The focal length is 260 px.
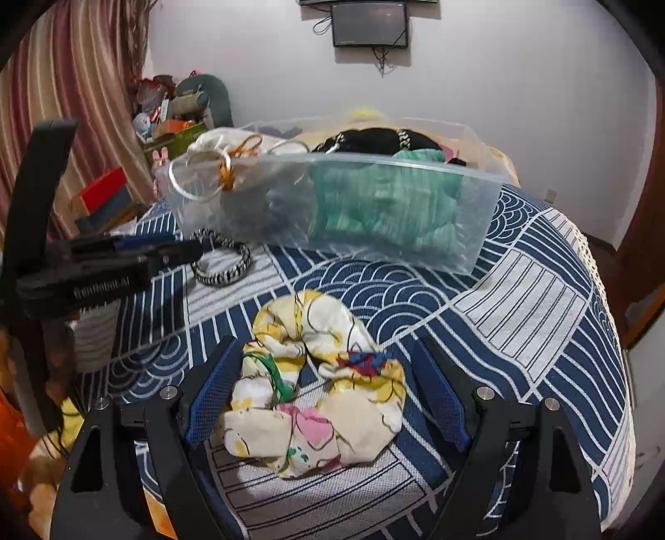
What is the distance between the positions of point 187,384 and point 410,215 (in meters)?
0.134

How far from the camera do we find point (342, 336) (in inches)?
4.29

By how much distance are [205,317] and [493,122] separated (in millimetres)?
1594

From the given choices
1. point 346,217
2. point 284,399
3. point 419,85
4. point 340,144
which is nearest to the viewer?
point 284,399

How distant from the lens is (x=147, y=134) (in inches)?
47.42

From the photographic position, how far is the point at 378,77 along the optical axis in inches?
42.01

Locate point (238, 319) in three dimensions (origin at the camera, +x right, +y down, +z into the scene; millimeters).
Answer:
(-52, 26, 147)

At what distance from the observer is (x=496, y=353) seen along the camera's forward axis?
107 mm

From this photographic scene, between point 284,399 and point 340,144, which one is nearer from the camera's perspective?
point 284,399

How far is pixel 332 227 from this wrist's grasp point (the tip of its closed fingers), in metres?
0.075

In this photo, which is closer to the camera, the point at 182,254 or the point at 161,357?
the point at 161,357

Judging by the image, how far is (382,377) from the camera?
0.092 metres

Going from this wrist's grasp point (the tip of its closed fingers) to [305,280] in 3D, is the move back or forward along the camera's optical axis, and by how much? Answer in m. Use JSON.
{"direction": "forward", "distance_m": 0.035}

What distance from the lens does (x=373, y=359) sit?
0.096m

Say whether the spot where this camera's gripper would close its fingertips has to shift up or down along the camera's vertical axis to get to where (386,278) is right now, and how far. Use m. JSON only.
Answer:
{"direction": "up", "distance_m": 0.035}

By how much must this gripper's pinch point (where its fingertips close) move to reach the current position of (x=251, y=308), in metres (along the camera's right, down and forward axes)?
(-0.046, -0.017, 0.023)

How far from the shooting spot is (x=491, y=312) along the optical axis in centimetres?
12.5

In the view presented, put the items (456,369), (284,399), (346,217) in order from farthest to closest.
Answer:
(346,217)
(284,399)
(456,369)

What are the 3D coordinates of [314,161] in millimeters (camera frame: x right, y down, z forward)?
(-6, -62, 131)

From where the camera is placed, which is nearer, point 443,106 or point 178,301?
point 178,301

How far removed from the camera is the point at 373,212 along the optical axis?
14.3cm

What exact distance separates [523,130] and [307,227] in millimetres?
1592

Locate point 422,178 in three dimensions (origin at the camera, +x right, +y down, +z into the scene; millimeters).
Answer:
(49, -49, 117)

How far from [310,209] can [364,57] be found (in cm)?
143.0

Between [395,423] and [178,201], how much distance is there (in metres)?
0.222

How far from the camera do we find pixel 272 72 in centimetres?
117.1
